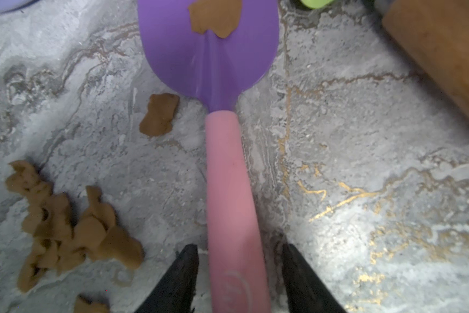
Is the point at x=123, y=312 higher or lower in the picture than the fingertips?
Lower.
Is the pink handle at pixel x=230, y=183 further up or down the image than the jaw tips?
Up.
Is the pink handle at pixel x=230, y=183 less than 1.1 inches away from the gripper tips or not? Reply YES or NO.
NO.
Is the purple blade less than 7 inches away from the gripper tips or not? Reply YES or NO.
YES.
